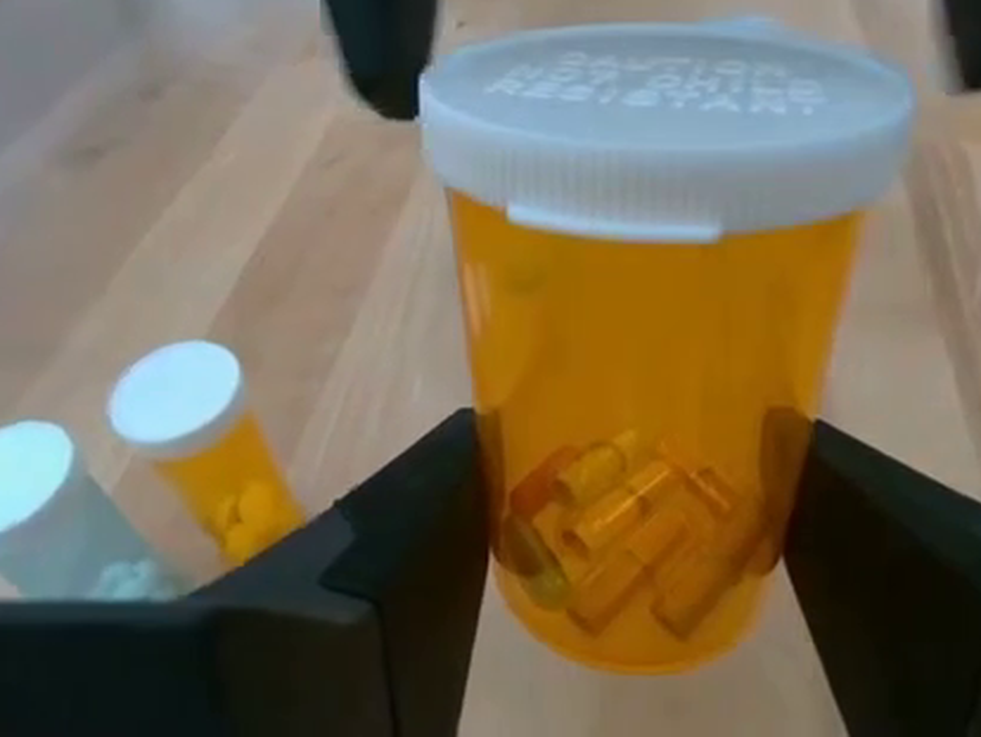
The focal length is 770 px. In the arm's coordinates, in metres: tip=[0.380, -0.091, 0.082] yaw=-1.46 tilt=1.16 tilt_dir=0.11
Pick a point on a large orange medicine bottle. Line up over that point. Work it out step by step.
Large orange medicine bottle: pixel (655, 335)
Going straight down, the gripper lands at: (624, 451)
Gap right in the picture ≈ -0.001 m
Gap up in the picture ≈ -0.020 m (measured parallel to the ground, though from here the point appears above the landing spot)
Picture right, in the arm's axes = (cos(yaw), sin(yaw)) = (cos(-1.46), sin(-1.46)) = (0.111, -0.994)
Picture up, in the arm's axes = (-sin(yaw), cos(yaw)) = (0.994, 0.111)
Move = gap right × picture right + gap up × picture up = -0.001 × (0.111, -0.994) + (-0.020) × (0.994, 0.111) = (-0.020, -0.001) m
New position = tip + move = (0.380, -0.091) + (-0.020, -0.001) = (0.360, -0.092) m
Distance to move = √((-0.020)² + (-0.001)²) = 0.02002 m
Lined up before the move (within 0.02 m)? 0.02002 ≥ 0.02, so no
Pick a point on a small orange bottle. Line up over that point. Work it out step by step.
Small orange bottle: pixel (195, 441)
Going straight down, the gripper lands at: (624, 451)
Gap right in the picture ≈ -0.081 m
Gap up in the picture ≈ 0.026 m
Picture right, in the arm's axes = (cos(yaw), sin(yaw)) = (cos(-1.46), sin(-1.46)) = (0.111, -0.994)
Picture up, in the arm's axes = (-sin(yaw), cos(yaw)) = (0.994, 0.111)
Move = gap right × picture right + gap up × picture up = -0.081 × (0.111, -0.994) + 0.026 × (0.994, 0.111) = (0.017, 0.083) m
New position = tip + move = (0.380, -0.091) + (0.017, 0.083) = (0.397, -0.008) m
Distance to move = √(0.017² + 0.083²) = 0.085 m
Lined up before the move (within 0.02 m)? 0.085 ≥ 0.02, so no
